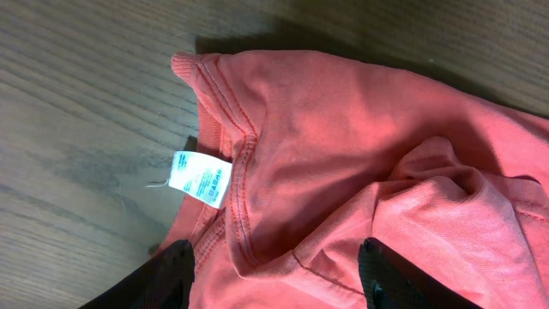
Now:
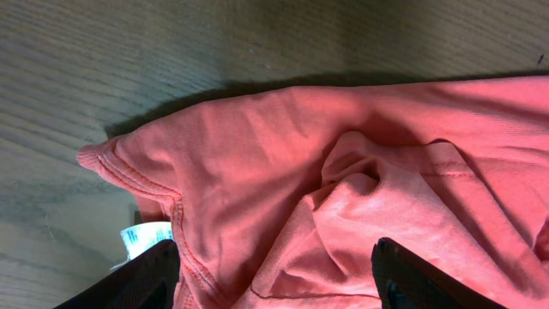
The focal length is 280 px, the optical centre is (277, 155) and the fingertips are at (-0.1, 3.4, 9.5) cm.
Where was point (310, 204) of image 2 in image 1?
[375, 192]
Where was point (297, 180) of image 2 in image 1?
[366, 165]
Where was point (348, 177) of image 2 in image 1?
[436, 177]
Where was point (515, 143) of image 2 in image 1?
out of view
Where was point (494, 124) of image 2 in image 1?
out of view
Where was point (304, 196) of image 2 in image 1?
[374, 183]
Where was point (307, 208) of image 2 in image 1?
[371, 195]
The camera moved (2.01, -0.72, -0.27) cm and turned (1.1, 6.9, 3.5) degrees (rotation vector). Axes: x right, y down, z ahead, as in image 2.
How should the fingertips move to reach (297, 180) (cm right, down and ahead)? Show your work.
Same point in image 1: (366, 165)
Lens distortion: small
Without the rotation = (366, 165) rotated by (-1.1, -6.9, -3.5) degrees = (331, 166)
Parallax in x = 331 - 297 = 34 px
Pixels from centre = 331 - 277 = 54 px
Depth = (focal length · move right - pixels from centre · move ahead) / parallax = (280 · 2.01 - 54 · (-0.27)) / 34 = (562.8 - (-14.58)) / 34 = 577.38 / 34 = 17.0 cm
Right of the camera = (x - centre x) · depth / focal length = (297 - 277) · 17.0 / 280 = 1.2 cm
Down from the camera = (y - centre y) · depth / focal length = (180 - 155) · 17.0 / 280 = 1.5 cm
From the fingertips = (right, down, depth) - fingertips = (1.2, 1.5, 17.0) - (-0.1, 3.4, 9.5) = (1.3, -1.9, 7.5) cm
Between the fingers? no
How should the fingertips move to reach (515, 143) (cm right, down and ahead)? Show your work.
Same point in image 1: out of view, so can't triangulate
Depth ≈ 17.0 cm
Right of the camera ≈ 14.7 cm
Down from the camera ≈ -0.7 cm
From the fingertips = (right, down, depth) - fingertips = (14.7, -0.7, 17.0) - (-0.1, 3.4, 9.5) = (14.8, -4.1, 7.5) cm
Between the fingers? no
